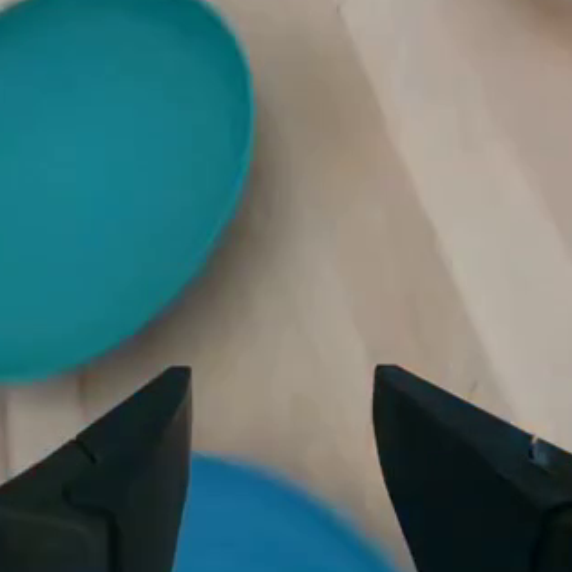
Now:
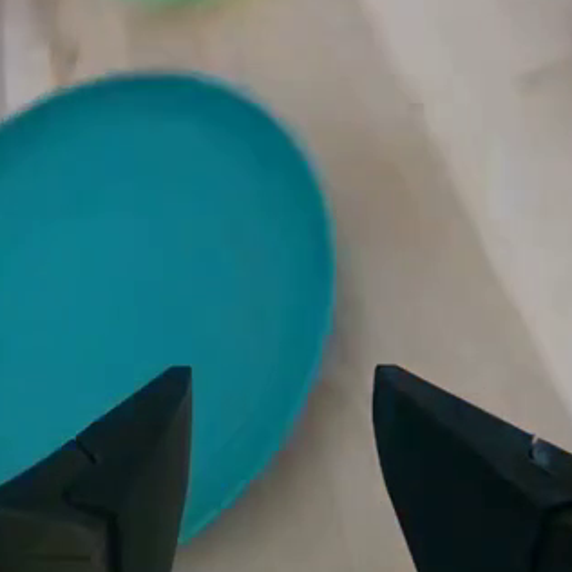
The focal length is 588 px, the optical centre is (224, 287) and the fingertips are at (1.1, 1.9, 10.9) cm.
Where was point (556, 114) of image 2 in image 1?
[456, 11]
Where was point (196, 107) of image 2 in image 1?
[152, 10]
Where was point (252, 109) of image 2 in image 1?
[202, 10]
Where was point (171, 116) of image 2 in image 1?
[129, 12]
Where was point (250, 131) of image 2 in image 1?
[199, 32]
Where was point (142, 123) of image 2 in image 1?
[104, 19]
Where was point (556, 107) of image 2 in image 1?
[456, 5]
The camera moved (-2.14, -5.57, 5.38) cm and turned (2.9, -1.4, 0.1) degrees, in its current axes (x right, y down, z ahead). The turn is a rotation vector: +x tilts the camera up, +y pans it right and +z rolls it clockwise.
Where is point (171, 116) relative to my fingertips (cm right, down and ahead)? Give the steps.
Same point in image 1: (129, 12)
Lens distortion: small
Corrected for the turn = (129, 12) rotated by (-2.9, 1.4, -0.1) degrees = (145, 49)
Disparity in y = 49 - 116 = -67 px
Pixels from centre = 49 - 287 = -238 px
Depth = (focal length * move down - pixels from centre * move ahead) / disparity = (588 * (-5.57) - (-238) * 5.38) / (-67) = (-3275.16 - (-1280.44)) / (-67) = -1994.72 / (-67) = 29.8 cm
Right of the camera = (x - centre x) * depth / focal length = (171 - 224) * 29.8 / 588 = -2.7 cm
Down from the camera = (y - centre y) * depth / focal length = (116 - 287) * 29.8 / 588 = -8.7 cm
Offset = (right, down, depth) - fingertips = (-2.7, -8.7, 29.8) - (1.1, 1.9, 10.9) = (-3.8, -10.6, 18.9) cm
If I closed now, would that point be between the fingertips? no
